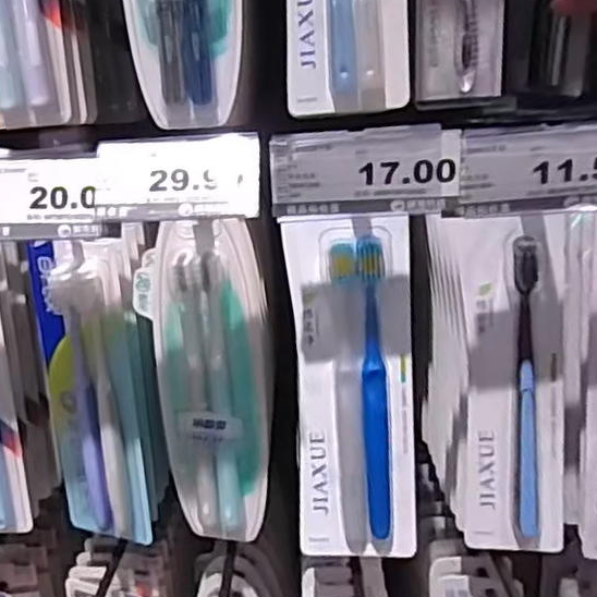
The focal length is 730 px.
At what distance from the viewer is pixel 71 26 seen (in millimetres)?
410

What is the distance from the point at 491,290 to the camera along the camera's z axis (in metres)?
0.438

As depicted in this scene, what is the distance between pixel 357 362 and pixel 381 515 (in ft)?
0.320

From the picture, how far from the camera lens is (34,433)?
501 mm

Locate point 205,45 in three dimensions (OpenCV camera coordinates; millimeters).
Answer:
(-54, -145, 401)

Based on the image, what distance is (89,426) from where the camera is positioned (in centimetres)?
45.4

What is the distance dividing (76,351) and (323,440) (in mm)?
160

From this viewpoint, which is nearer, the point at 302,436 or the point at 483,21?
the point at 302,436

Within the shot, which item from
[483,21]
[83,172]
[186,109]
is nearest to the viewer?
[83,172]

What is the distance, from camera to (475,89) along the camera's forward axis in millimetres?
522

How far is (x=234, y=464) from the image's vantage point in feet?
1.553

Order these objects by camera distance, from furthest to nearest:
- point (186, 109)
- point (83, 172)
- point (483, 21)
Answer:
point (483, 21) → point (186, 109) → point (83, 172)

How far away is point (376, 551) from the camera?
0.470 meters

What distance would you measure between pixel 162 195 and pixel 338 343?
5.76 inches

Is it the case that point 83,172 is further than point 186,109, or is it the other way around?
point 186,109

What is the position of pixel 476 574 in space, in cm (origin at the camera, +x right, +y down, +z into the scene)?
(12.2, 19.4, 55.5)

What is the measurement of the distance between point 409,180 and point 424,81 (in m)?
0.192

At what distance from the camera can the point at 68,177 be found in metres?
0.348

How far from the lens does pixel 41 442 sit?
0.514m

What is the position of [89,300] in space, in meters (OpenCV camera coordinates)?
(-0.125, 0.001, 0.422)

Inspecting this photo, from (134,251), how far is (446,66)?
9.94 inches

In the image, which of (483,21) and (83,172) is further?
(483,21)

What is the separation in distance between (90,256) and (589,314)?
0.294 metres
